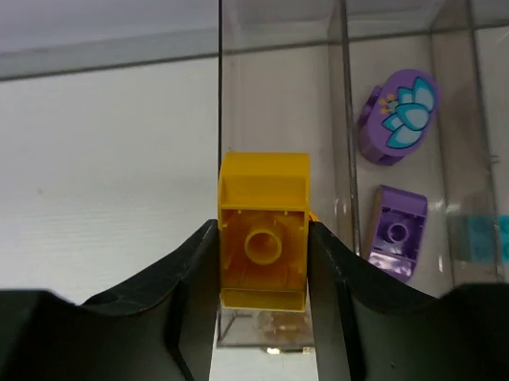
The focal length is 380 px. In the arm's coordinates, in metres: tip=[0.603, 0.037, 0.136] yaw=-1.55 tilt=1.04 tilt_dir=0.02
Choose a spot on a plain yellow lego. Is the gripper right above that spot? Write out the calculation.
Plain yellow lego: pixel (263, 191)
Going straight down, the gripper lands at: (263, 228)
Offset right in the picture ≈ 0.000 m
Offset up in the picture ≈ 0.011 m
Picture right, in the arm's axes = (cos(yaw), sin(yaw)) = (cos(-1.55), sin(-1.55)) = (0.021, -1.000)
Picture up, in the arm's axes = (-sin(yaw), cos(yaw)) = (1.000, 0.021)
Move = offset right * picture right + offset up * picture up = 0.000 * (0.021, -1.000) + 0.011 * (1.000, 0.021) = (0.011, 0.000) m
Goal = tip + move = (0.603, 0.037) + (0.011, 0.000) = (0.614, 0.037) m
Distance to move = sqrt(0.011^2 + 0.000^2) = 0.011 m
Lined up (within 0.02 m)? 0.011 < 0.02, so yes
